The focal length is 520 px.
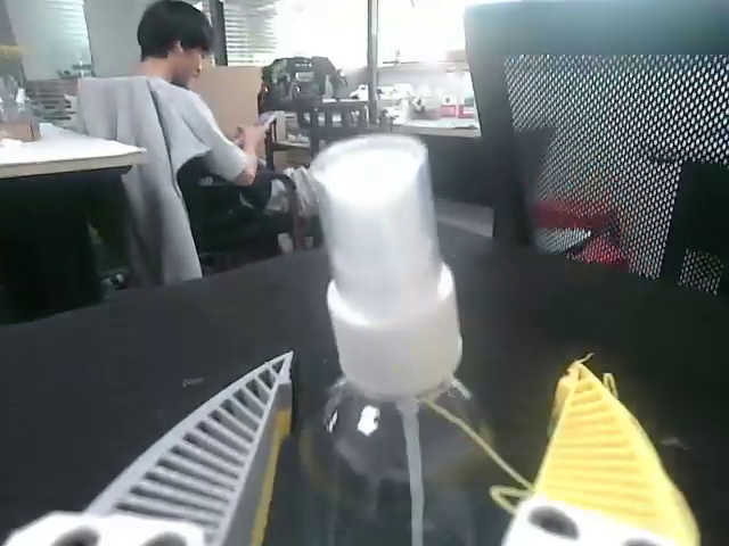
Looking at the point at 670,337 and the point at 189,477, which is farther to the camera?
the point at 670,337

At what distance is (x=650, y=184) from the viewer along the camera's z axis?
1.355 ft

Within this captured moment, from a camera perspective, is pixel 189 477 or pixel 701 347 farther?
pixel 701 347

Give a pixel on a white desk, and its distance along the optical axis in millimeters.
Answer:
(57, 151), 1060 millimeters

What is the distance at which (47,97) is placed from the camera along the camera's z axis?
2.19 m

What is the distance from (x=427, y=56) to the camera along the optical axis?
8.058 ft

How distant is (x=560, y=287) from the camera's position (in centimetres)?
40.4

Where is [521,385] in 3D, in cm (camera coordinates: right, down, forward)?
(9.2, 6.4, 27.9)

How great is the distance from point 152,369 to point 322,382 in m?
0.10

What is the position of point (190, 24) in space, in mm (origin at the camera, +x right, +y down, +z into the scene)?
(-415, -626, 1346)

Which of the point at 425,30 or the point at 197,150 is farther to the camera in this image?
the point at 425,30

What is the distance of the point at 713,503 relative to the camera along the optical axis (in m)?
0.20

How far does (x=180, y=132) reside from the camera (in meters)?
1.26

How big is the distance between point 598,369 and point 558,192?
8.39 inches

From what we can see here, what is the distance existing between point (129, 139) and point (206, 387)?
3.705 feet

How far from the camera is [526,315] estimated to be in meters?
0.36

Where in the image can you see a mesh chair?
(615, 149)

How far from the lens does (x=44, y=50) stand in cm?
227.5

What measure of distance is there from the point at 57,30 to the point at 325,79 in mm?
1396

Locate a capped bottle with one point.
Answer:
[376, 445]
